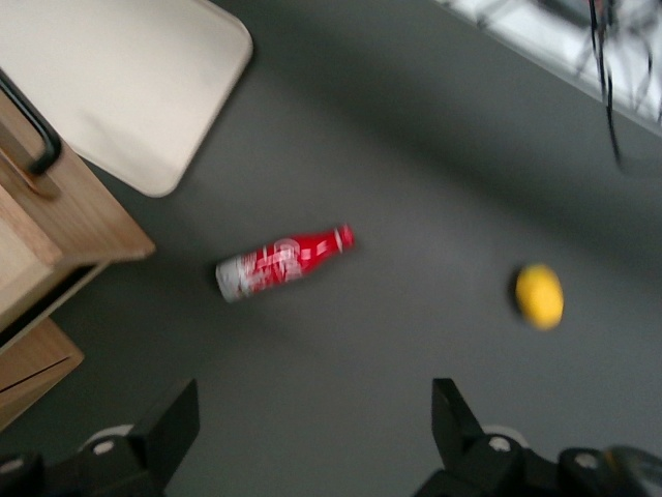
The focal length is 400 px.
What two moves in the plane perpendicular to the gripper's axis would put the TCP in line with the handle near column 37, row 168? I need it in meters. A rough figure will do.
0.22 m left, then 0.10 m up.

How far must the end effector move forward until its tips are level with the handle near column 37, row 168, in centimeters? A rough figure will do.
About 15 cm.

